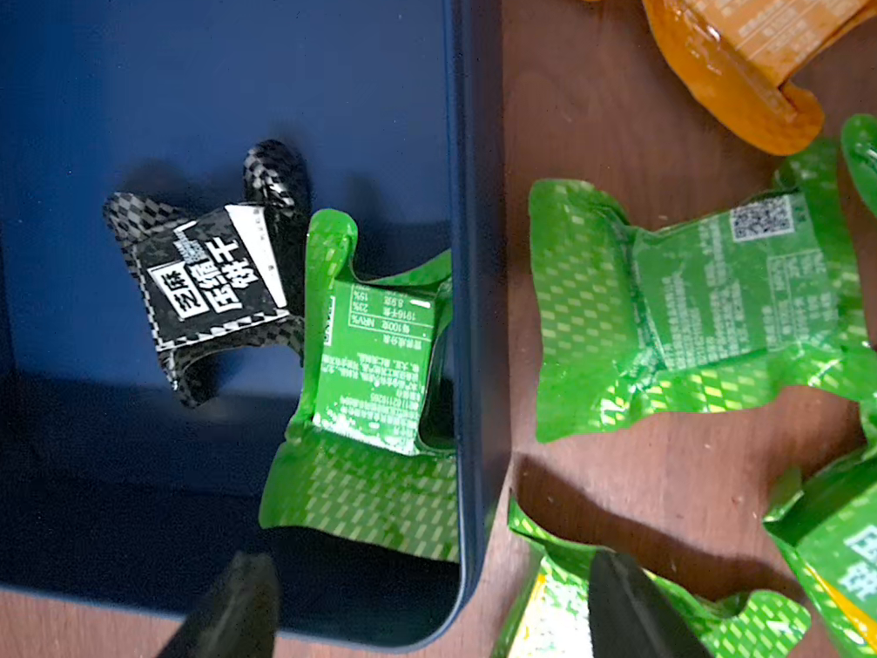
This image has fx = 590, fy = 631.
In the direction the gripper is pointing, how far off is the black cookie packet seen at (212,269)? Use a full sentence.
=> The axial distance from the jaws to the black cookie packet seen at (212,269) is 8.7 centimeters.
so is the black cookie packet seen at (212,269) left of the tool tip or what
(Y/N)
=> Y
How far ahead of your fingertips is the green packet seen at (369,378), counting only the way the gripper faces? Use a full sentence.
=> The along-axis distance from the fingertips to the green packet seen at (369,378) works out to 6.8 centimeters.
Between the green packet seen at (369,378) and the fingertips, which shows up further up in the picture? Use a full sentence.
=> In the picture, the green packet seen at (369,378) appears further up.
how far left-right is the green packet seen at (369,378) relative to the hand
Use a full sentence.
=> The left/right displacement of the green packet seen at (369,378) relative to the tool tip is 2.1 centimeters left.
